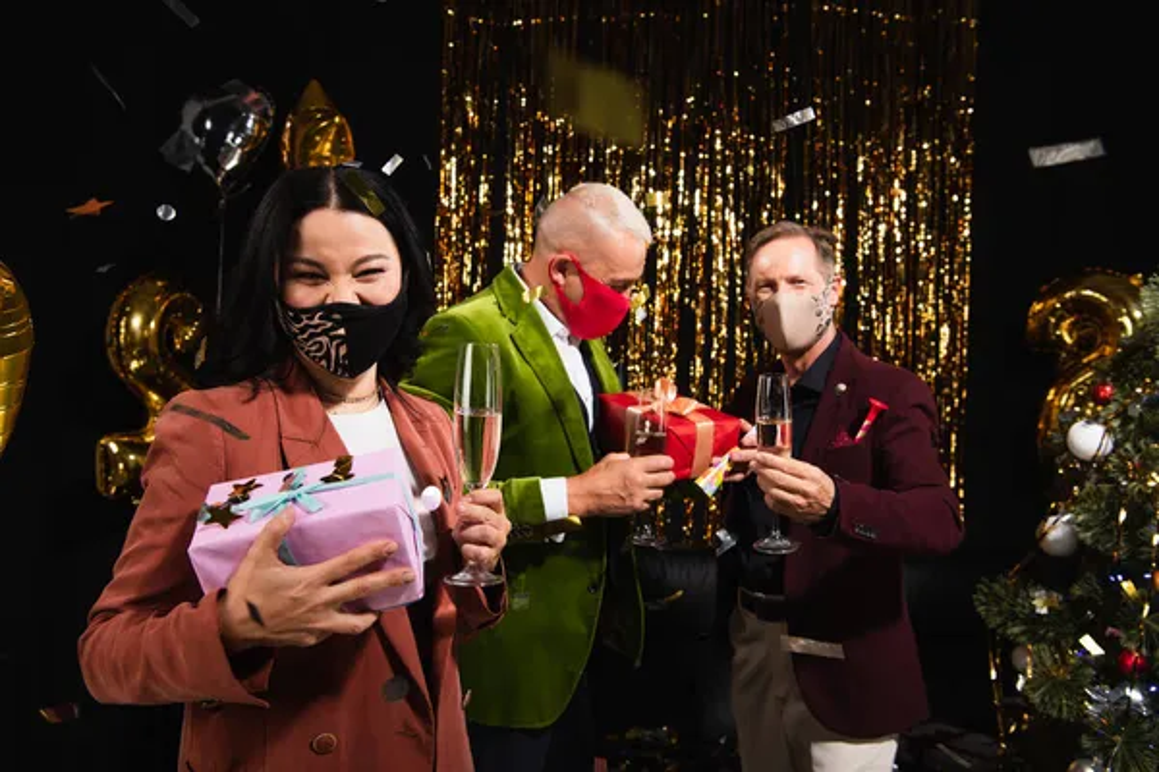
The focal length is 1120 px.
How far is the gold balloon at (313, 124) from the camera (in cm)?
376.2
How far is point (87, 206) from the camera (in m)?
3.16
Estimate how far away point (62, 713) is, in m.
3.05
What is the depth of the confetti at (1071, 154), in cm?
478.9
